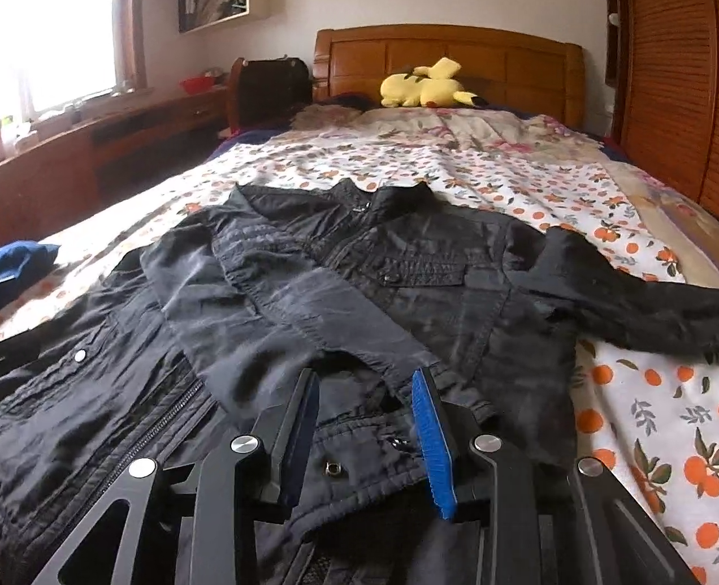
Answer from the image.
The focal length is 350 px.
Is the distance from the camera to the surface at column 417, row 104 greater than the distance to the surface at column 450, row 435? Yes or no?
yes
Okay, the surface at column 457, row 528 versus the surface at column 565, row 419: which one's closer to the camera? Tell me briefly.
Should be the surface at column 457, row 528.
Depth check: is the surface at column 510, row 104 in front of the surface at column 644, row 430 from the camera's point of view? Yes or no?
no
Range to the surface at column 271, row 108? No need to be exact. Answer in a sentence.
I'd estimate 1.42 metres.
